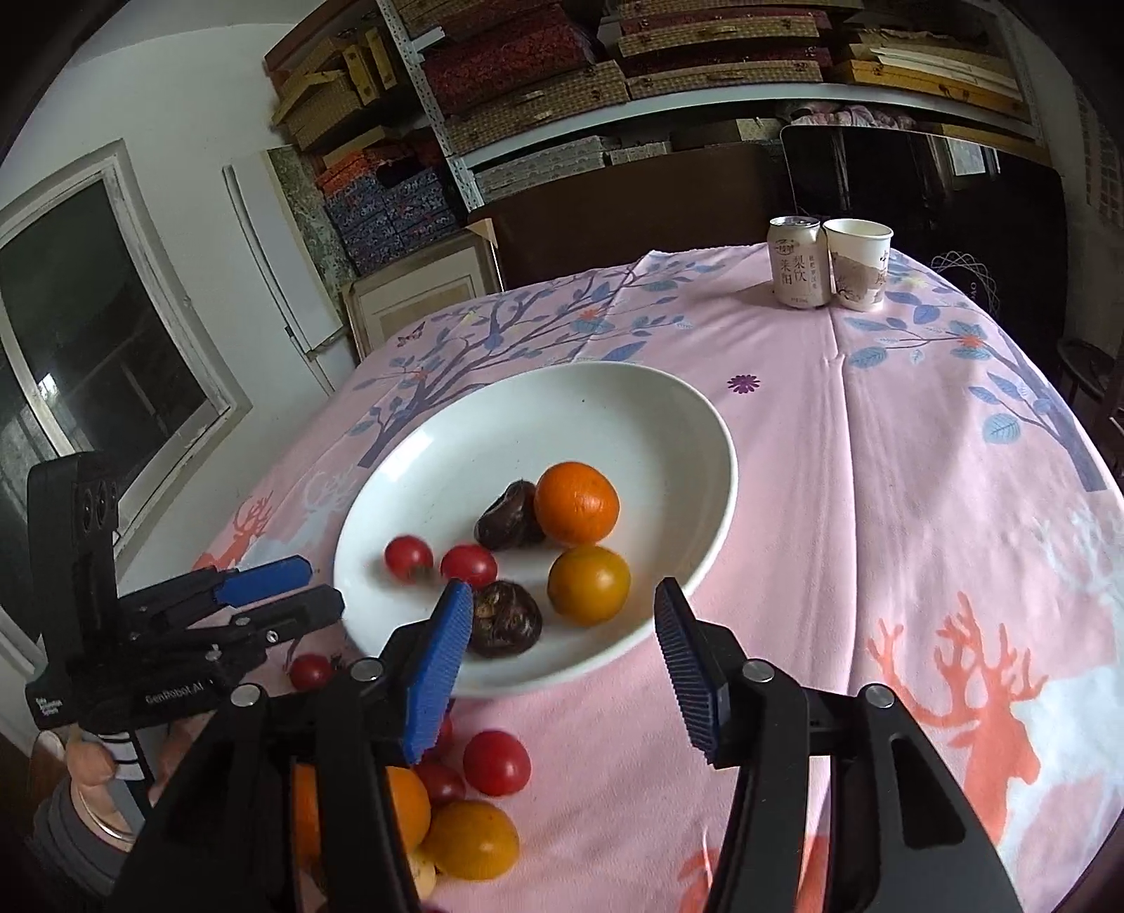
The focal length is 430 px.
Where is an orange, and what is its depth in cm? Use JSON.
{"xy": [575, 498], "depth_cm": 21.3}
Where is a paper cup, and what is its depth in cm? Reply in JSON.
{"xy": [856, 242], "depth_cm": 28.8}
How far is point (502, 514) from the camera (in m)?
0.23
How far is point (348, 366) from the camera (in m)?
1.50
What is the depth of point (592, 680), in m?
0.19
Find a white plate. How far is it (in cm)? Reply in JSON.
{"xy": [634, 423], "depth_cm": 29.6}
